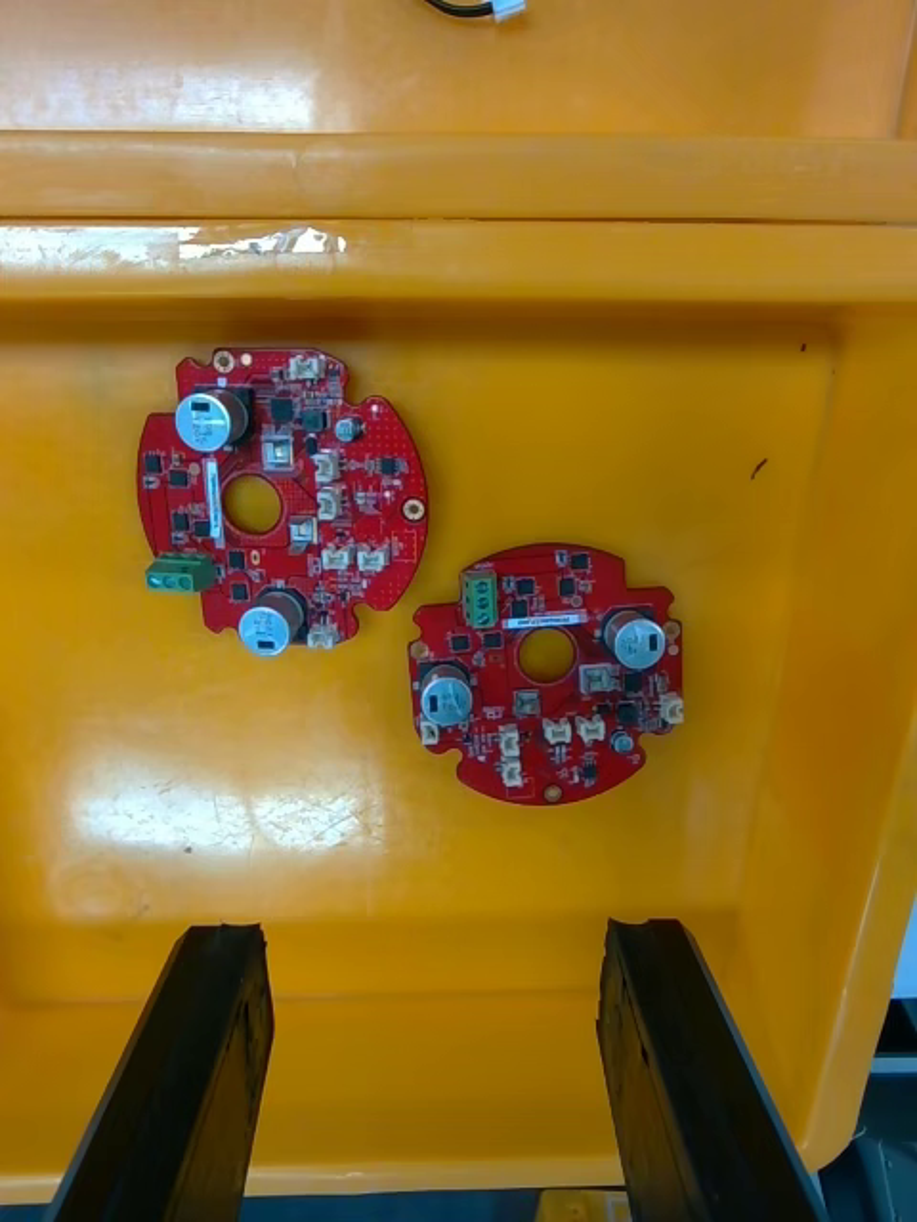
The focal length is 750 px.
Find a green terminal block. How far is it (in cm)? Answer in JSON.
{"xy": [167, 575], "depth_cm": 22.5}
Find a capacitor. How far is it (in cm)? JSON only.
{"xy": [205, 422], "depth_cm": 20.6}
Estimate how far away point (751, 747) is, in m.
0.27
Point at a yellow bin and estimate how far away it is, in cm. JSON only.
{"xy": [696, 298], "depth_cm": 16.0}
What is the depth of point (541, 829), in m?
0.28
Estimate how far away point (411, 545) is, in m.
0.23
